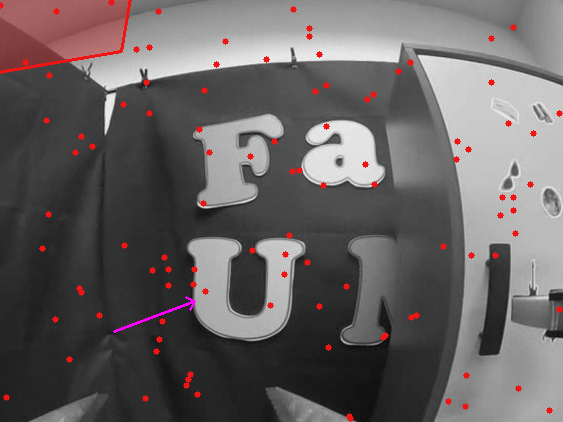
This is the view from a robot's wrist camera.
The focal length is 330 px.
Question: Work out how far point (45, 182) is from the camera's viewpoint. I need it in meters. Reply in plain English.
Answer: About 0.673 meters from the camera.

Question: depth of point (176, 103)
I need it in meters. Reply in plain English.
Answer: Estimated at 1.015 meters.

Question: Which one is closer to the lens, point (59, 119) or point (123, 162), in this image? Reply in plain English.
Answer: That would be point (59, 119).

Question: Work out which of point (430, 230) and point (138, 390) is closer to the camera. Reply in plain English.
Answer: Looks like point (430, 230).

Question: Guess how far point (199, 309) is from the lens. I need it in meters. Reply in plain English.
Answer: I'd estimate 0.801 meters.

